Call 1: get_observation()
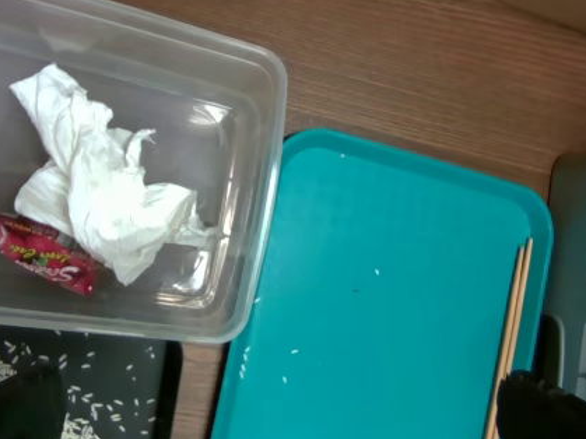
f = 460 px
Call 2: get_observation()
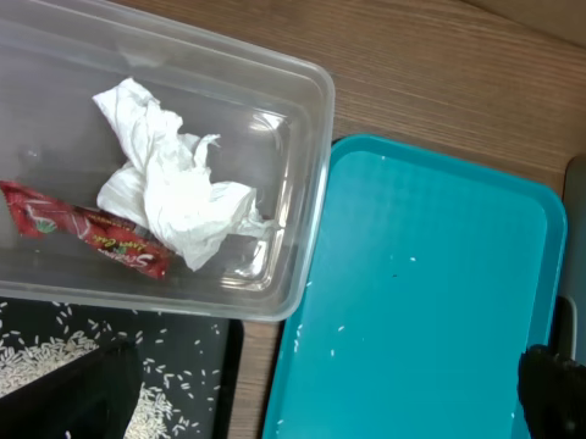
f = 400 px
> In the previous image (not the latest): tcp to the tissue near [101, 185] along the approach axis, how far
Moving straight along its axis, the tool tip reaches the level of the tissue near [101, 185] after 217 mm.
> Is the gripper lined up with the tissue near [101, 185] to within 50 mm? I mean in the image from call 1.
Nope
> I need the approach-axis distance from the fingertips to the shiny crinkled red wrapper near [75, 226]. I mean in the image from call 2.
For the fingertips to be even with the shiny crinkled red wrapper near [75, 226], the arm must advance 193 mm.
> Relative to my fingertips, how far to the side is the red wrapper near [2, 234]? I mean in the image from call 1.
Measured left/right from the fingertips, the red wrapper near [2, 234] sits 186 mm to the left.
